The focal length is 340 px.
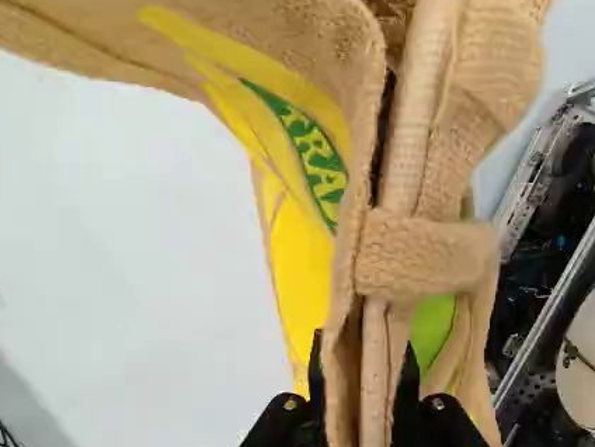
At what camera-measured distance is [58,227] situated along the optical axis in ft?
2.51

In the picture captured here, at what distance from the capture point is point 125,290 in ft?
2.48

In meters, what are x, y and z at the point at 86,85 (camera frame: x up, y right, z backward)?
(0.248, -0.379, -0.729)

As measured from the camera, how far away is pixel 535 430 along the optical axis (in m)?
0.28

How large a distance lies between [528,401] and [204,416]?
696mm

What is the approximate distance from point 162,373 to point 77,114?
0.54 meters

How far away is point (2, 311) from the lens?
81.5 cm

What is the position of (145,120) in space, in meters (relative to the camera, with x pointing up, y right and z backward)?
(0.184, -0.270, -0.704)

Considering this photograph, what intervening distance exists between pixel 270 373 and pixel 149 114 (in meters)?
0.56

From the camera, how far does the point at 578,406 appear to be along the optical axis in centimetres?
21.3

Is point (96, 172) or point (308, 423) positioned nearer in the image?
point (308, 423)

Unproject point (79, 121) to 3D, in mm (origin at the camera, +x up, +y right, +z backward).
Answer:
(182, -393, -728)

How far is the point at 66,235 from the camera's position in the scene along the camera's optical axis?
76.3 cm

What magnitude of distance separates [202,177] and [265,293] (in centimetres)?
25.5

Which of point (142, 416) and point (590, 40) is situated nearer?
point (590, 40)

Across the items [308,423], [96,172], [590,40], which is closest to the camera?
[308,423]

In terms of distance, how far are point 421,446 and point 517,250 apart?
524 mm

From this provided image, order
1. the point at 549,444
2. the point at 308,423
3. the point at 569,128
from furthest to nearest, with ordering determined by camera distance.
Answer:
1. the point at 569,128
2. the point at 549,444
3. the point at 308,423

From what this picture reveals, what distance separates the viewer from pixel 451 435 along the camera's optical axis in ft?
0.32

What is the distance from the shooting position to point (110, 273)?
75.7 cm

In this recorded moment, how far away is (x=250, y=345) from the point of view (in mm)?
722

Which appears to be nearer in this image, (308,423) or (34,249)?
(308,423)

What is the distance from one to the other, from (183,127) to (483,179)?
57.4 cm
